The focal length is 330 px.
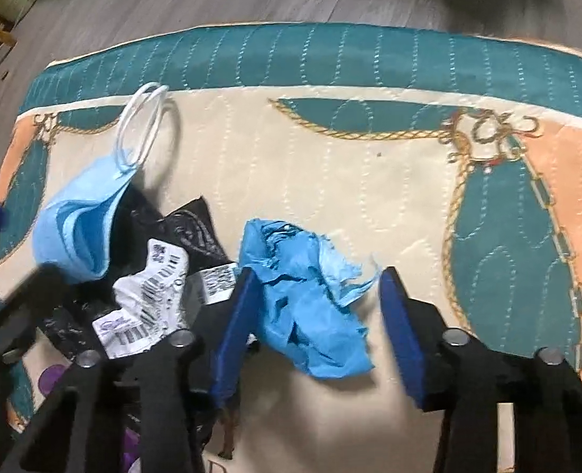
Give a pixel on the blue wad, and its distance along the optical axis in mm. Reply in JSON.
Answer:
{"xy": [304, 302], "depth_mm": 112}

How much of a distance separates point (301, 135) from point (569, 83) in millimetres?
154

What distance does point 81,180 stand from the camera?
5.74 inches

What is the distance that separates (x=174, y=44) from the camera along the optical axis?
0.587 feet

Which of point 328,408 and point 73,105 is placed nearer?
point 328,408

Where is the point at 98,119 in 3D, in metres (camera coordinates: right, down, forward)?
(-0.142, -0.079, 0.194)

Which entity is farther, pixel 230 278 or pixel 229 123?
pixel 229 123

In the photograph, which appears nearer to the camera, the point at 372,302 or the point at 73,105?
the point at 372,302

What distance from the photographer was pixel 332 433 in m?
0.139

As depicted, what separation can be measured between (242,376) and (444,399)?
4.51 inches

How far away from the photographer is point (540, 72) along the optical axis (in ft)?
0.380

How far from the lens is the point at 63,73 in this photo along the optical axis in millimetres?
212

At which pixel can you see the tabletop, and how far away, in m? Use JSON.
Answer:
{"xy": [376, 195], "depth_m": 0.143}

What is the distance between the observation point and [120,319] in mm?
134

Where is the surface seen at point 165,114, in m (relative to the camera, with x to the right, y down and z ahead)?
(-0.078, -0.072, 0.177)

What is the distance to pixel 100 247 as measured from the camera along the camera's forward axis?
0.451 feet

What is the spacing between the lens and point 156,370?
6.8cm

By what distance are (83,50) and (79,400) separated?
843mm

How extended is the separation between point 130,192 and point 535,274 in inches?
7.93
